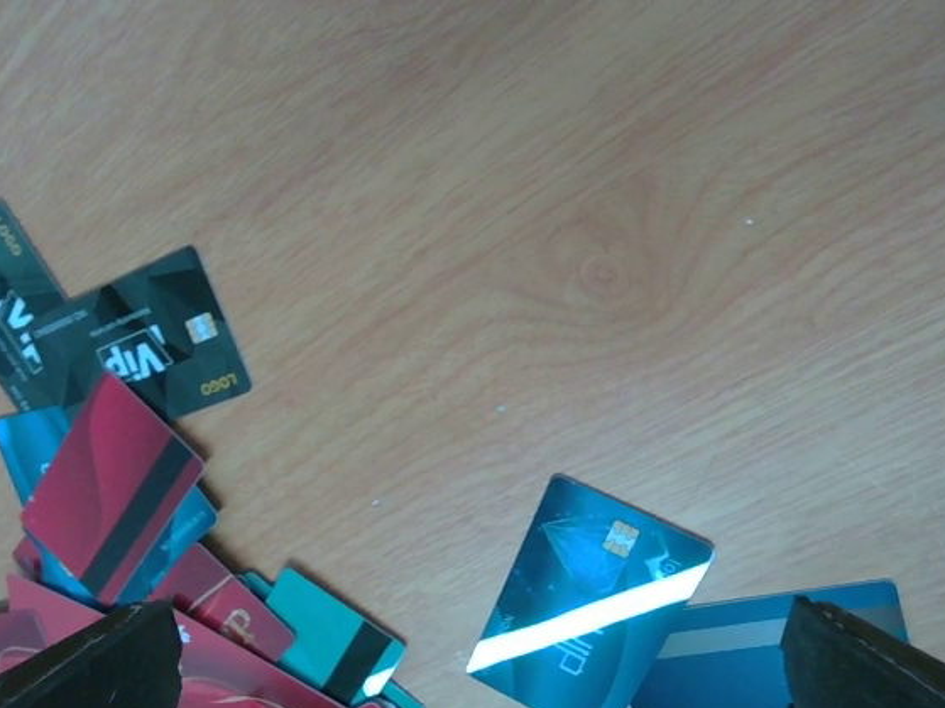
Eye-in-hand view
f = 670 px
After turning the printed photo 360 degrees, which side of the blue chip card located at 590,609 is the red card located at 112,485 on, right or left? left
Putting the red card located at 112,485 into the spot the blue chip card located at 590,609 currently occupies means moving it which way in the image, left or right? right
